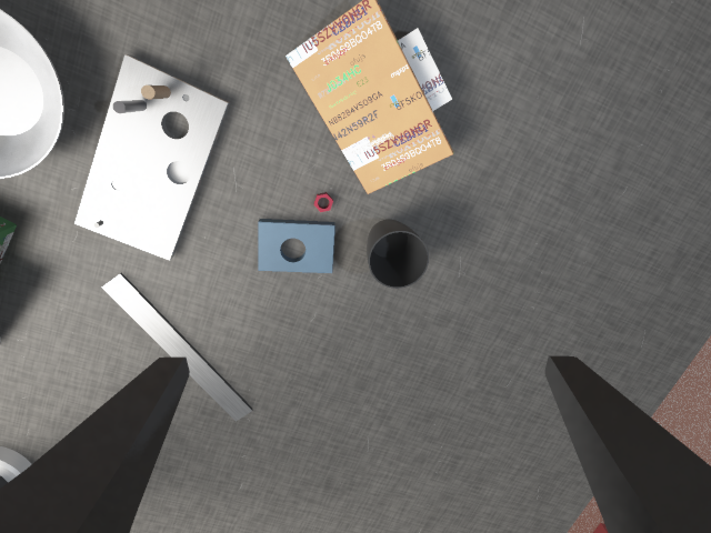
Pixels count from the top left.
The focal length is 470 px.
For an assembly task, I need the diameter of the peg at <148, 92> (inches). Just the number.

0.4

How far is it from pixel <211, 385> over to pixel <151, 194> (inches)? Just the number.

8.3

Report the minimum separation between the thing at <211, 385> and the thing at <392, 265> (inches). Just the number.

8.1

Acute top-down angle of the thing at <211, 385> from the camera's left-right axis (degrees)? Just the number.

56

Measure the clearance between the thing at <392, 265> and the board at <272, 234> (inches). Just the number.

1.2

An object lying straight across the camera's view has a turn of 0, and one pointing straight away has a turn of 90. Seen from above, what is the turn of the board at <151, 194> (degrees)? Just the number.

64

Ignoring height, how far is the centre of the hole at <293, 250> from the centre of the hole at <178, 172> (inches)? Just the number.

4.8

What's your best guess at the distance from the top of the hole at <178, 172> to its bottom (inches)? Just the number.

0.3

